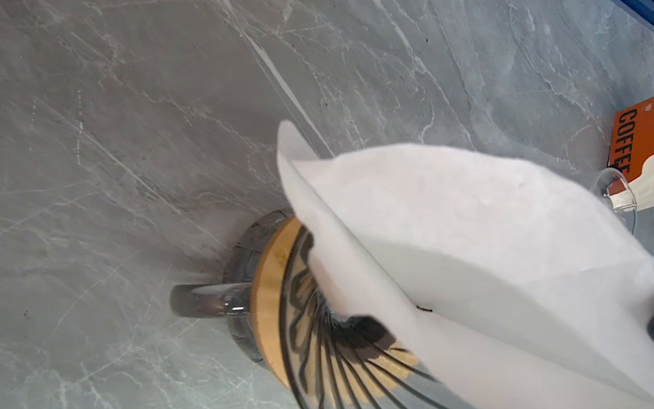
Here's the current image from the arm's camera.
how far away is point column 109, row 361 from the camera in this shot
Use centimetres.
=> ~24.4 cm
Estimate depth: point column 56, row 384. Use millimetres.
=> ~233 mm
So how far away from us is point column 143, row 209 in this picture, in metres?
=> ~0.264 m
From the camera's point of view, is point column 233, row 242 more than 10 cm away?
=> Yes
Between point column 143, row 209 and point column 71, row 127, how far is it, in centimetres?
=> ~5.4 cm
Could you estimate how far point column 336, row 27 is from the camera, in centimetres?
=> ~33.9 cm
